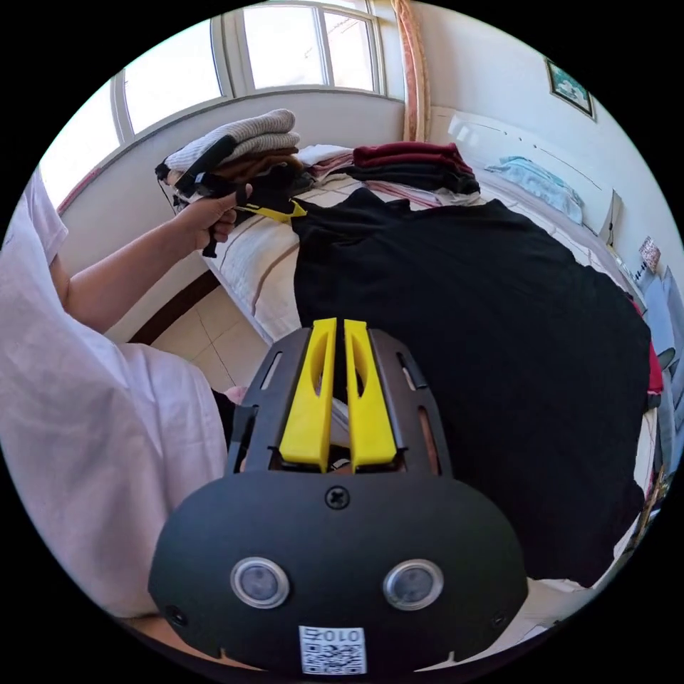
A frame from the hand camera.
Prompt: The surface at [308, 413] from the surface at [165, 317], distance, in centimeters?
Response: 168.9 centimeters

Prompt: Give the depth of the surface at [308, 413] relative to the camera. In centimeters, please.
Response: 7.1 centimeters

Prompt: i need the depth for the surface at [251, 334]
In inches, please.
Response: 41.8 inches

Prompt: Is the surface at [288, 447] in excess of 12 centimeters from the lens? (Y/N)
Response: N

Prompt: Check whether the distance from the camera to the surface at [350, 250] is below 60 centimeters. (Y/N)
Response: Y

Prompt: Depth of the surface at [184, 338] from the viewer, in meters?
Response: 1.101 meters

